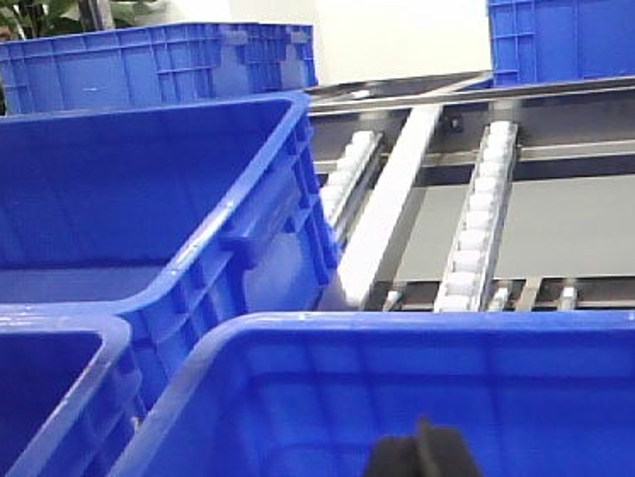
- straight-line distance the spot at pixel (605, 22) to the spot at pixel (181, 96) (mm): 740
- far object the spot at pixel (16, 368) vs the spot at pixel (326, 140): spot at pixel (326, 140)
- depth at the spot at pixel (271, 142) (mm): 627
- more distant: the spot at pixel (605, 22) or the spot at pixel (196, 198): spot at pixel (605, 22)
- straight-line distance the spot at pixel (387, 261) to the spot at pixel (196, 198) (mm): 185
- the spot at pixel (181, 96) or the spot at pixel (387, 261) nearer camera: spot at pixel (387, 261)
